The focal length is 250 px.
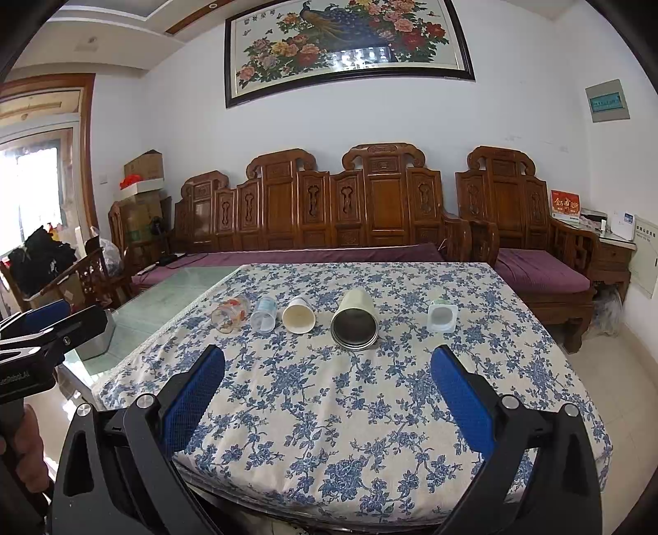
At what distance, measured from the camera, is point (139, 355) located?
0.473 m

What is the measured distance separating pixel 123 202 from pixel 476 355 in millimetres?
2453

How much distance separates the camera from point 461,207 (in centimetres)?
137.4

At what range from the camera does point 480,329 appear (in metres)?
0.475

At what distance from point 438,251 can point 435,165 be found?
1.897 feet

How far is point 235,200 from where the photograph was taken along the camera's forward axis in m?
1.755

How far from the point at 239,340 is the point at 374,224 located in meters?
1.194

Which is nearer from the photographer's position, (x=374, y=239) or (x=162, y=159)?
(x=374, y=239)

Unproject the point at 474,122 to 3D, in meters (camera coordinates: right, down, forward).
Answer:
(0.960, -1.012, 1.216)

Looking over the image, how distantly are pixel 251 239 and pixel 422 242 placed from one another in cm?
115.6

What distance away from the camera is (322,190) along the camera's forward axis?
157.8cm

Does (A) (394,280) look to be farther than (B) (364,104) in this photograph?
No

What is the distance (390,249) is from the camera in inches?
55.32

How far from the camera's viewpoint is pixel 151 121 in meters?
1.743

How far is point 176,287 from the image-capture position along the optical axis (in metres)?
0.903

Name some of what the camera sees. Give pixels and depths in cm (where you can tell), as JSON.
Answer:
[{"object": "small pale green square cup", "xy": [441, 315], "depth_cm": 48.8}, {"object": "large cream steel-lined tumbler", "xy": [355, 322], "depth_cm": 48.3}, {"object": "white paper cup", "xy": [299, 315], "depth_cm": 54.2}, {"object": "clear plastic cup", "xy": [264, 315]}]

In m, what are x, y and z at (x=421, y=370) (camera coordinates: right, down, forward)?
(0.164, 0.162, 0.399)

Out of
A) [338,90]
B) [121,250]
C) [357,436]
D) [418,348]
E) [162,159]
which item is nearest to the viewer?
[357,436]
